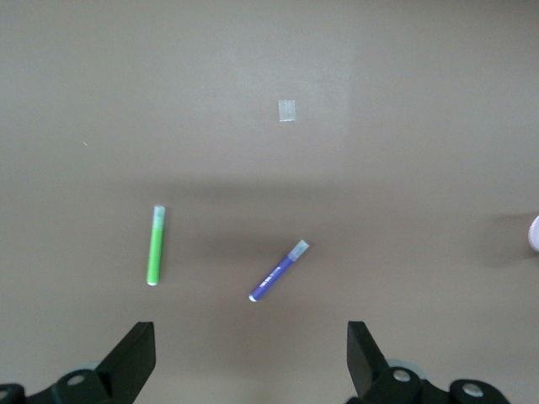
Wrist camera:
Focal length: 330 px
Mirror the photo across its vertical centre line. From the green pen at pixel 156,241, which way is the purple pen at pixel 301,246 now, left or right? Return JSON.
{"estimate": "left"}

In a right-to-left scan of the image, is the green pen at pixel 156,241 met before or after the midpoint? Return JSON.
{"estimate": "after"}

